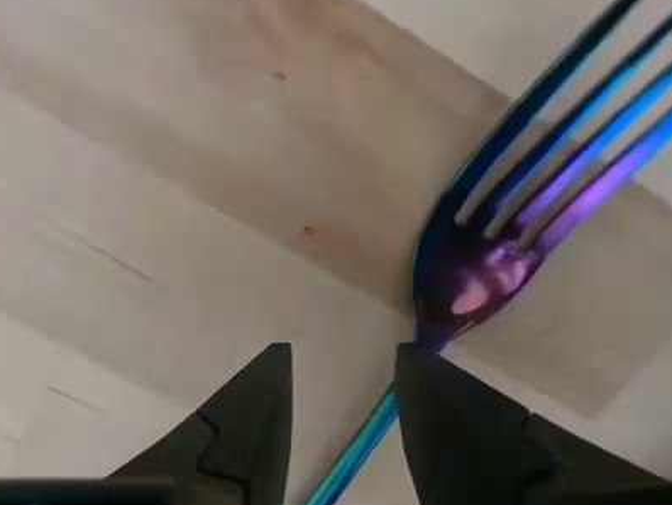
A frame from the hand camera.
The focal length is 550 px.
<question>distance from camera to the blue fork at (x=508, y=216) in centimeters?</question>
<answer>~10.7 cm</answer>
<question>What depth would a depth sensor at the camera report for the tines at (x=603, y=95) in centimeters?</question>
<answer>~10.1 cm</answer>
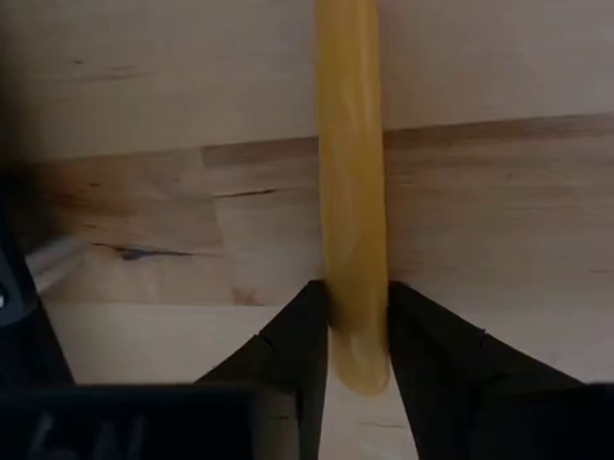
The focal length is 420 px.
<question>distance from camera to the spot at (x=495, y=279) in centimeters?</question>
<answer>~9.9 cm</answer>
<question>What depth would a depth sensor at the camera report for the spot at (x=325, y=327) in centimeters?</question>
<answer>~8.9 cm</answer>
